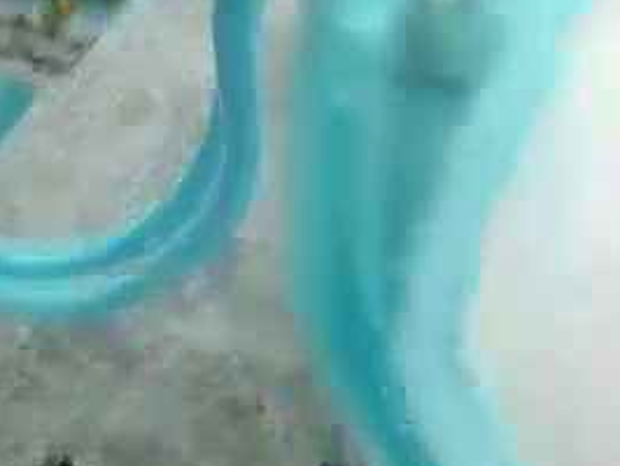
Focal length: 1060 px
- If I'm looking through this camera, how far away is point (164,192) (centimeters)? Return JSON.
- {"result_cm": 25.7}
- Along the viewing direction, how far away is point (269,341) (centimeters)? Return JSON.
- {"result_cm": 25.8}
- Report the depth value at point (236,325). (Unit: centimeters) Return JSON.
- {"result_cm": 25.5}
